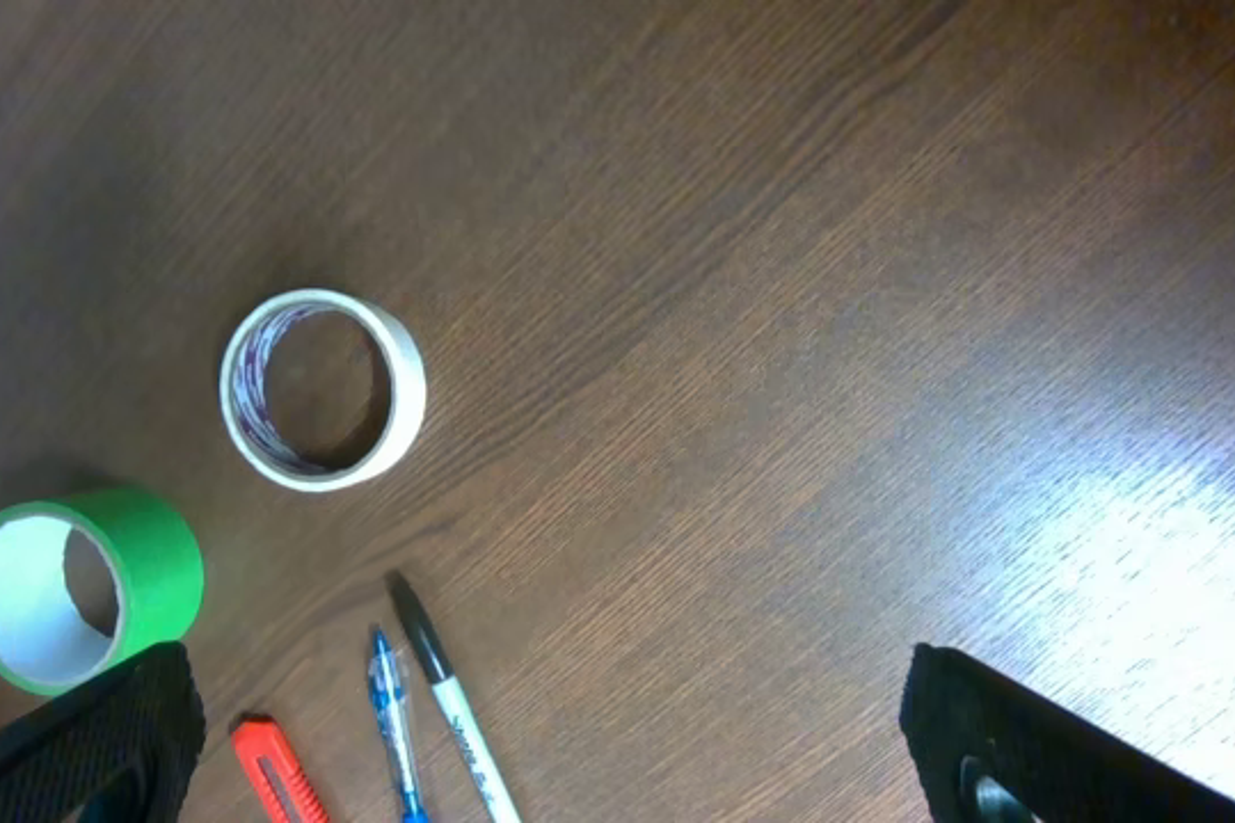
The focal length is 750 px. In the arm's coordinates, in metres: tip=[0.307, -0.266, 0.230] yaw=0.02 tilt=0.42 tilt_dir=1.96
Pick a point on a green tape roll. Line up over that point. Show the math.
Green tape roll: pixel (40, 641)
Going straight down, the gripper lands at: (646, 469)
Gap right in the image ≈ -0.290 m
Gap up in the image ≈ -0.087 m
Image right, in the arm's axes = (cos(yaw), sin(yaw)) = (cos(0.02), sin(0.02)) = (1.000, 0.020)
Image up, in the arm's axes = (-sin(yaw), cos(yaw)) = (-0.020, 1.000)
Move = gap right × image right + gap up × image up = -0.290 × (1.000, 0.020) + (-0.087) × (-0.020, 1.000) = (-0.288, -0.093) m
Goal = tip + move = (0.307, -0.266) + (-0.288, -0.093) = (0.019, -0.359) m
Distance to move = √((-0.288)² + (-0.093)²) = 0.303 m
Lined up already (within 0.02 m)? 0.303 ≥ 0.02, so no
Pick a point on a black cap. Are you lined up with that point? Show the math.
Black cap: pixel (419, 632)
Going straight down, the gripper lands at: (646, 469)
Gap right in the image ≈ -0.104 m
Gap up in the image ≈ -0.078 m
Image right, in the arm's axes = (cos(yaw), sin(yaw)) = (cos(0.02), sin(0.02)) = (1.000, 0.020)
Image up, in the arm's axes = (-sin(yaw), cos(yaw)) = (-0.020, 1.000)
Move = gap right × image right + gap up × image up = -0.104 × (1.000, 0.020) + (-0.078) × (-0.020, 1.000) = (-0.102, -0.080) m
Goal = tip + move = (0.307, -0.266) + (-0.102, -0.080) = (0.205, -0.346) m
Distance to move = √((-0.102)² + (-0.080)²) = 0.130 m
Lined up (within 0.02 m)? 0.130 ≥ 0.02, so no
